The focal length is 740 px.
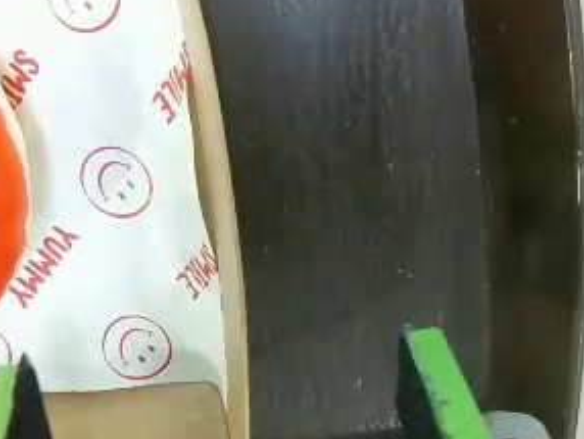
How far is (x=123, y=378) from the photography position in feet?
0.61

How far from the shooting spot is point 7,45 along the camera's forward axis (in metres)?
0.14

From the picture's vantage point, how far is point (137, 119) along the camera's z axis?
0.509 feet

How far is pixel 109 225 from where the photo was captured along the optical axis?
0.17 meters

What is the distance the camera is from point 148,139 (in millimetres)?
158

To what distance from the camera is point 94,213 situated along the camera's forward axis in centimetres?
16.2

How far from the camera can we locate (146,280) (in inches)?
6.83
